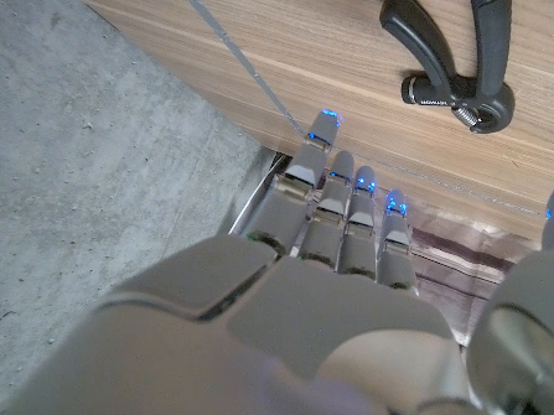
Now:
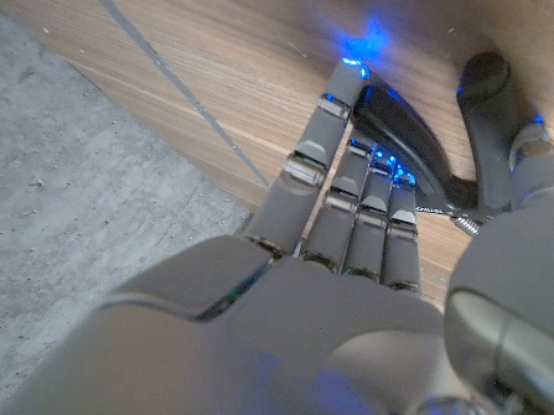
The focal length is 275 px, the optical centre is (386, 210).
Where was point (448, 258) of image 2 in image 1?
[450, 160]
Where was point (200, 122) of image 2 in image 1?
[222, 53]
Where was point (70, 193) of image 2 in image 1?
[114, 134]
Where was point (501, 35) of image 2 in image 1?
out of view
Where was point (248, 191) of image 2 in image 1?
[262, 121]
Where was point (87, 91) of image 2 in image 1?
[105, 32]
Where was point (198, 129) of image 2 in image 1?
[220, 61]
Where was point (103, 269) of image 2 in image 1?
[152, 201]
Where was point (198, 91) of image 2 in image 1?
[227, 21]
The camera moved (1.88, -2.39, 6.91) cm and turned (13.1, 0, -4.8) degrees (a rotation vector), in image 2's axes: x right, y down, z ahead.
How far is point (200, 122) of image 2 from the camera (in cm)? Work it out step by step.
Match in image 1: (222, 53)
Lens distortion: small, but non-square pixels can throw off triangulation
Estimated depth ≈ 31.9 cm
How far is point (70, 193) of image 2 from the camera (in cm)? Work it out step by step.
Match in image 1: (114, 134)
Lens distortion: small, but non-square pixels can throw off triangulation
Estimated depth ≈ 39.1 cm
